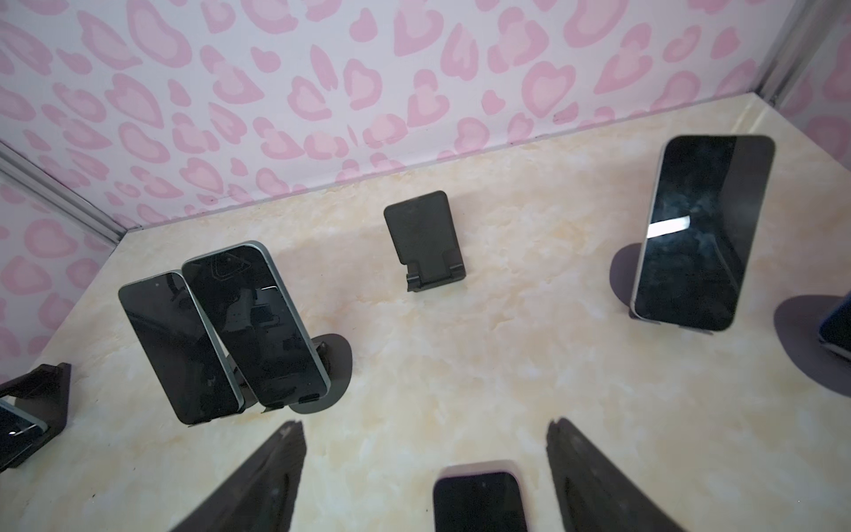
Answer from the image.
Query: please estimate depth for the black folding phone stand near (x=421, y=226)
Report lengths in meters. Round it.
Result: 0.32 meters.
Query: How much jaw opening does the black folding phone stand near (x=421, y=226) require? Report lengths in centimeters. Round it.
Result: 7 centimeters.
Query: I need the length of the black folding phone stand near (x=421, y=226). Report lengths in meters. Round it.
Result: 0.10 meters.
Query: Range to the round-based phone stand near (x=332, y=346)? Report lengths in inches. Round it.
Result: 14 inches.
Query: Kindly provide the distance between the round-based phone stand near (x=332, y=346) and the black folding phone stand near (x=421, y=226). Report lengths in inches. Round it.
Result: 7 inches.
